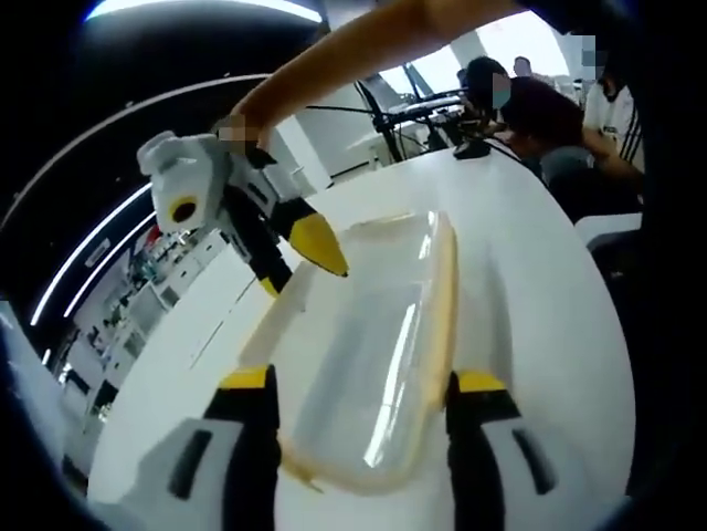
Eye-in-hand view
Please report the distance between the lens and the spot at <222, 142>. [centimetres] I'd estimate 14.9 centimetres.
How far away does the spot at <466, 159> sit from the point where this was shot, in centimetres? 47.0 centimetres, roughly.
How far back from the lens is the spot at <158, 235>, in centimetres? 460.2 centimetres from the camera.
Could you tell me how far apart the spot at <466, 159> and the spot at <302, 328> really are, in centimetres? Somewhere around 50.3 centimetres.
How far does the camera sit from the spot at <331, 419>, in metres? Somewhere near 0.161 metres.
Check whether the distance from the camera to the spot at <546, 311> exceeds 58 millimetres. yes
